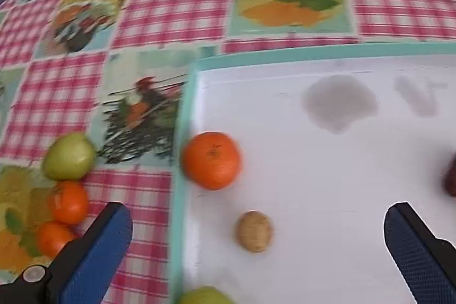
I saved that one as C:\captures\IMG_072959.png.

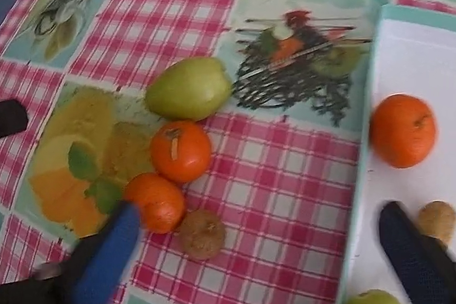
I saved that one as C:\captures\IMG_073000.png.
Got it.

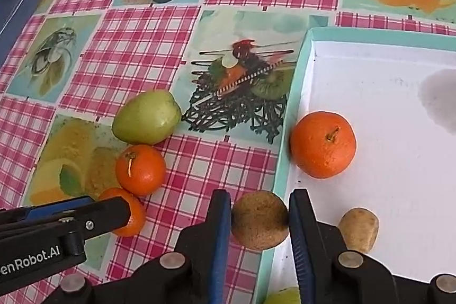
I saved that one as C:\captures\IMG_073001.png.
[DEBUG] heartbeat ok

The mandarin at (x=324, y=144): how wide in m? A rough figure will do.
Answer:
0.04 metres.
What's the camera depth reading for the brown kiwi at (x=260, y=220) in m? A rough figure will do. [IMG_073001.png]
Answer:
0.12 metres.
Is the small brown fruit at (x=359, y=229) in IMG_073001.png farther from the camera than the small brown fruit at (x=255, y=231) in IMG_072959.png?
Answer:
No.
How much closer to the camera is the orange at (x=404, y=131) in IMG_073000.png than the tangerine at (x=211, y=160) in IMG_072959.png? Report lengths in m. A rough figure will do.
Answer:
0.05 metres.
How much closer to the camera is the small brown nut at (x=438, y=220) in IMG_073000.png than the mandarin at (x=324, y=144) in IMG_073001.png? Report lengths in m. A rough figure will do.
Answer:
0.04 metres.
